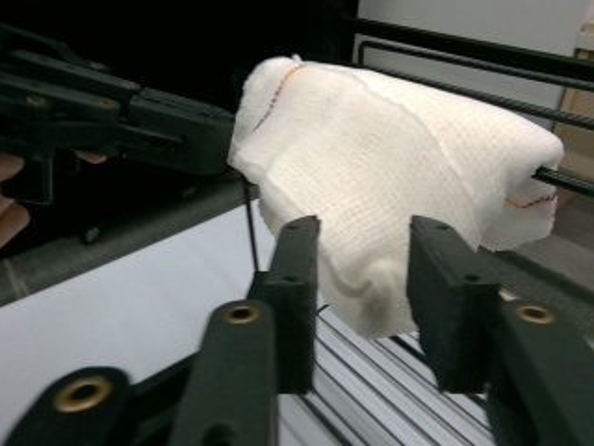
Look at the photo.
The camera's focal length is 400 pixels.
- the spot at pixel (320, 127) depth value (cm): 16.3
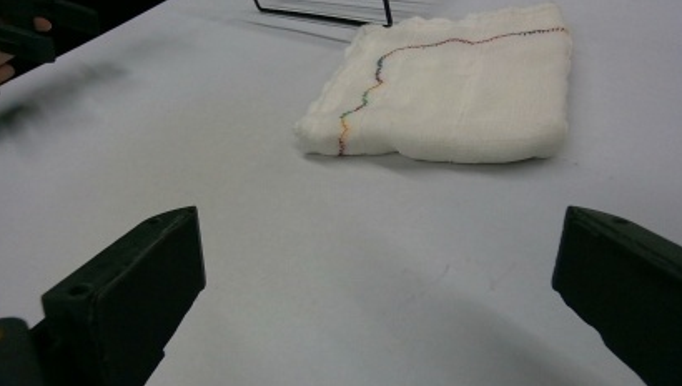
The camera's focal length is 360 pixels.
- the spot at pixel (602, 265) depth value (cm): 7.5
